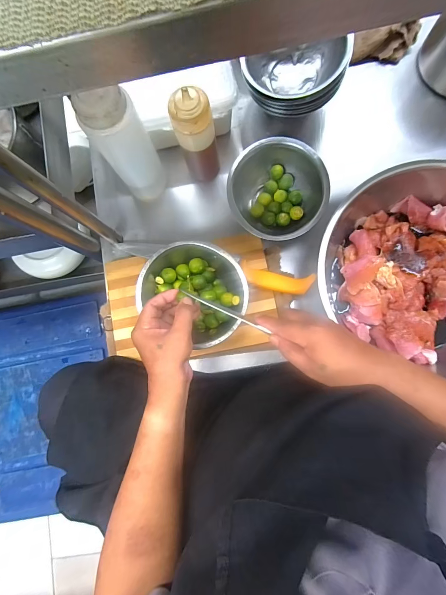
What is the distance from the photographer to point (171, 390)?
35.4 centimetres

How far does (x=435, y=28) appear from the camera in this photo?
531 mm

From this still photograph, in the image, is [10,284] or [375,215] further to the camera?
[10,284]

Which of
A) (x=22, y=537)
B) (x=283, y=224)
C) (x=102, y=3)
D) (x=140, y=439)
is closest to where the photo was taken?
(x=102, y=3)

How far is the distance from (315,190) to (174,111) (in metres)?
0.271

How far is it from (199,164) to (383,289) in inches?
15.26

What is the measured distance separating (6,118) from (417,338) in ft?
2.422

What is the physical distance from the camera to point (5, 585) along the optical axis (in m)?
1.306

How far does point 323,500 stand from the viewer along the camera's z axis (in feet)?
0.640

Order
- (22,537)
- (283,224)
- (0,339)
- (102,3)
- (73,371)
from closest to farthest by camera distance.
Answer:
(102,3) → (73,371) → (283,224) → (0,339) → (22,537)

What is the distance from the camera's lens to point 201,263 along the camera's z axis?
509mm

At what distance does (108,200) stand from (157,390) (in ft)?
1.390

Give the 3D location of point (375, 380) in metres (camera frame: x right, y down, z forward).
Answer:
(0.158, 0.086, 0.307)

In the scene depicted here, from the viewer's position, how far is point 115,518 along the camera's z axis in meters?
0.330

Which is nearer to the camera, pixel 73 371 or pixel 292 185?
pixel 73 371

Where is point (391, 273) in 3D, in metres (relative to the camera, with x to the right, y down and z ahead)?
(0.269, -0.039, 0.474)

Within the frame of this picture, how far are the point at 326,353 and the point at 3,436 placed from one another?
96.5 cm

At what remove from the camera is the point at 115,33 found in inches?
6.68

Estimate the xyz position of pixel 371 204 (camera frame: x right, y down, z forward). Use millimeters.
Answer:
(263, -165, 526)

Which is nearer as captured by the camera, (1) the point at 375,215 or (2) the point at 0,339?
(1) the point at 375,215

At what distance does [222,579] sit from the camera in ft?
0.667

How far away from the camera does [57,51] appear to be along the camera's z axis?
17.4 cm

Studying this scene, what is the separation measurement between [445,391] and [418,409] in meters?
0.035
